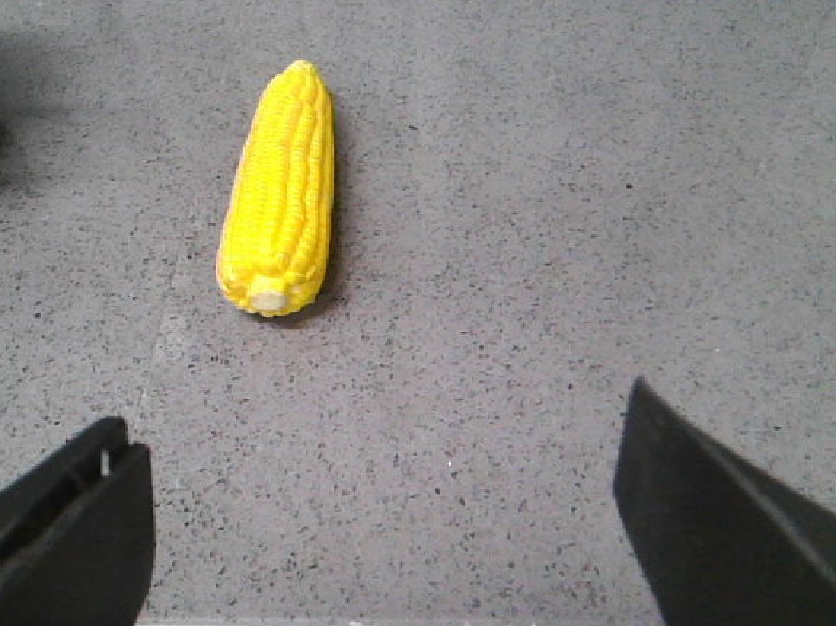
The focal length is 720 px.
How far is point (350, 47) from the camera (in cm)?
48.9
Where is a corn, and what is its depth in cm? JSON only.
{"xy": [271, 262], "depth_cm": 31.0}
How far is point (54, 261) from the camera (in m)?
0.37
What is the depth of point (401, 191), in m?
0.40
